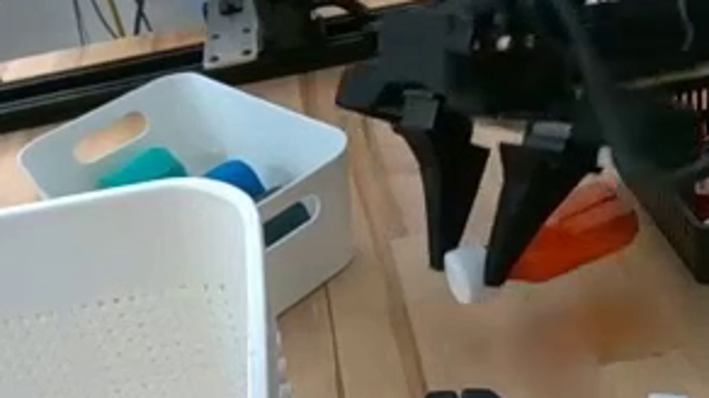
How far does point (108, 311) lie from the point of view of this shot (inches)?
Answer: Roughly 7.3 in from the viewpoint.
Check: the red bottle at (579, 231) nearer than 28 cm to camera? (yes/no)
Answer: no
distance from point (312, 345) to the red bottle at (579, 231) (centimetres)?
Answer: Just about 16.1 cm.
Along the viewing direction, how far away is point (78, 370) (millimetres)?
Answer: Its depth is about 195 mm.
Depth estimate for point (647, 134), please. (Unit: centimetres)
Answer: I'd estimate 33.3 cm.
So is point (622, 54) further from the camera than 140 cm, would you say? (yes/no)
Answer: no
